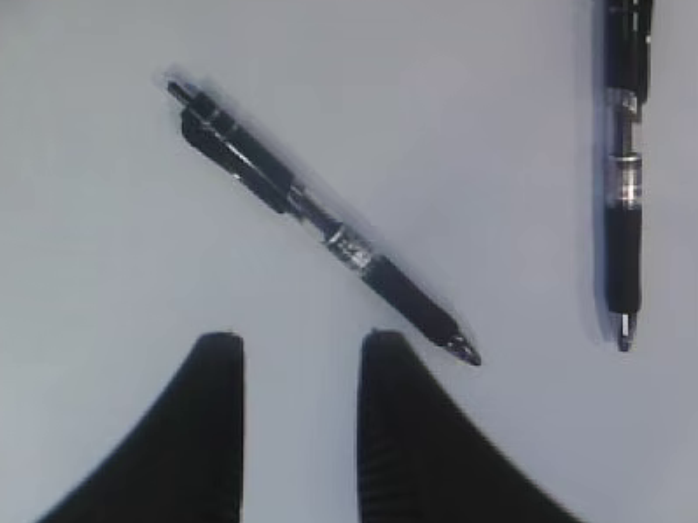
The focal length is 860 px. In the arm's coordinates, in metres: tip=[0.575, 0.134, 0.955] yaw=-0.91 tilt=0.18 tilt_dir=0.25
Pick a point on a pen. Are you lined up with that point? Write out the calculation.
Pen: at (210, 128)
Going straight down, the gripper lands at: (260, 162)
Offset right in the picture ≈ -0.017 m
Offset up in the picture ≈ 0.012 m
Picture right, in the arm's axes = (cos(yaw), sin(yaw)) = (cos(-0.91), sin(-0.91)) = (0.614, -0.790)
Picture up, in the arm's axes = (-sin(yaw), cos(yaw)) = (0.790, 0.614)
Move = offset right × picture right + offset up × picture up = -0.017 × (0.614, -0.790) + 0.012 × (0.790, 0.614) = (-0.001, 0.021) m
Goal = tip + move = (0.575, 0.134) + (-0.001, 0.021) = (0.574, 0.155) m
Length of the move = √((-0.001)² + 0.021²) = 0.021 m
Lined up (within 0.02 m)? 0.021 ≥ 0.02, so no
